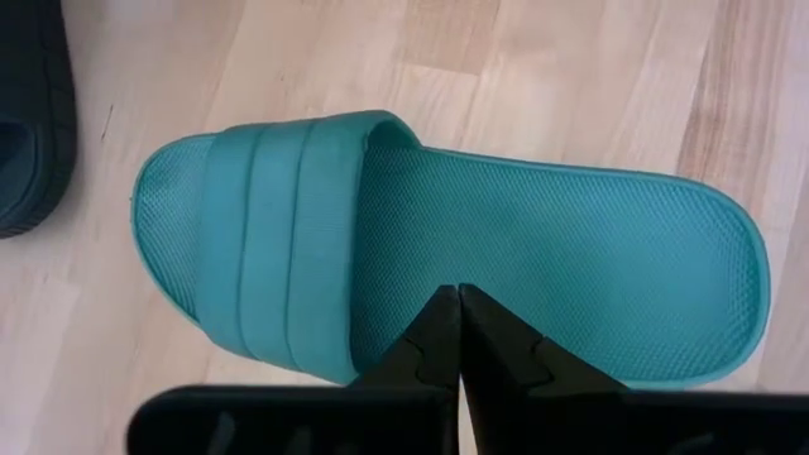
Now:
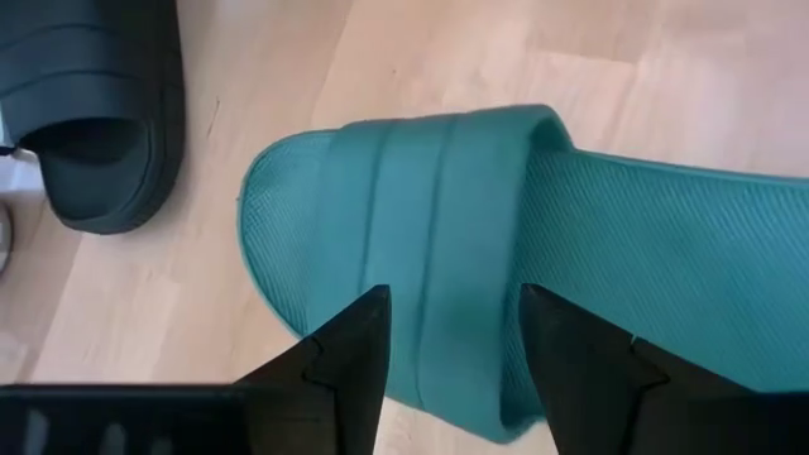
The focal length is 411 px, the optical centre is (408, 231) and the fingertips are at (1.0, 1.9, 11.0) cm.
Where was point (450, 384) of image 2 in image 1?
[312, 348]
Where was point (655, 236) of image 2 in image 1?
[483, 216]
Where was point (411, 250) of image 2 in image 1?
[279, 239]
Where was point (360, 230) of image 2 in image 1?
[238, 223]
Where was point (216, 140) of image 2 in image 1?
[111, 144]
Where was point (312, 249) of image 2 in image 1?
[201, 242]
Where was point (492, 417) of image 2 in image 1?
[346, 370]
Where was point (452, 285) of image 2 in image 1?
[310, 267]
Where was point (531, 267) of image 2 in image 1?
[386, 248]
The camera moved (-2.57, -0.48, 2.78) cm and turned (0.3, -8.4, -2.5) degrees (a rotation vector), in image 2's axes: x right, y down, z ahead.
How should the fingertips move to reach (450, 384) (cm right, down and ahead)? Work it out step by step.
Match in image 1: (312, 348)
Lens distortion: small
Corrected for the turn = (312, 348) rotated by (-0.3, 8.4, 2.5) degrees = (369, 345)
Shift in x = 369 − 450 = -81 px
Pixels from centre = 369 − 408 = -39 px
Depth = (focal length × move right − pixels from centre × move ahead) / shift = (411 × (-2.57) − (-39) × 2.78) / (-81) = (-1056.27 − (-108.42)) / (-81) = -947.85 / (-81) = 11.7 cm
Right of the camera = (x − centre x) × depth / focal length = (450 − 408) × 11.7 / 411 = 1.2 cm
Down from the camera = (y − centre y) × depth / focal length = (384 − 231) × 11.7 / 411 = 4.4 cm
Offset = (right, down, depth) − fingertips = (1.2, 4.4, 11.7) − (1.0, 1.9, 11.0) = (0.2, 2.5, 0.7) cm
Would the fingertips close on that exact spot? no
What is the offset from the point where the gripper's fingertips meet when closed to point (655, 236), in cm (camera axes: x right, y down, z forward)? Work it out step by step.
Match in image 1: (483, 216)
Lens distortion: small
Corrected for the turn = (483, 216) rotated by (-0.3, 8.4, 2.5) degrees = (548, 222)
Shift in x = 548 − 655 = -107 px
Pixels from centre = 548 − 408 = 140 px
Depth = (focal length × move right − pixels from centre × move ahead) / shift = (411 × (-2.57) − 140 × 2.78) / (-107) = (-1056.27 − 389.2) / (-107) = -1445.47 / (-107) = 13.5 cm
Right of the camera = (x − centre x) × depth / focal length = (655 − 408) × 13.5 / 411 = 8.1 cm
Down from the camera = (y − centre y) × depth / focal length = (236 − 231) × 13.5 / 411 = 0.2 cm
Offset = (right, down, depth) − fingertips = (8.1, 0.2, 13.5) − (1.0, 1.9, 11.0) = (7.1, -1.7, 2.5) cm
Would the fingertips close on that exact spot? no
